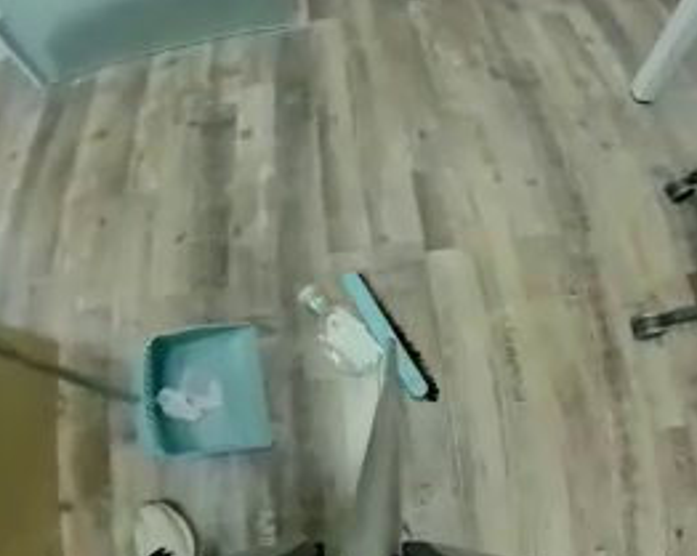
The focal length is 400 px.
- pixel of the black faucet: no black faucet in this image
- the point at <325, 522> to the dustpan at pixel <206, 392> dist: 33 cm
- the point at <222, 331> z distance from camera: 74 cm
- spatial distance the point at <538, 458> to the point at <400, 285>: 41 cm
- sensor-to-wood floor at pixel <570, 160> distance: 85 cm
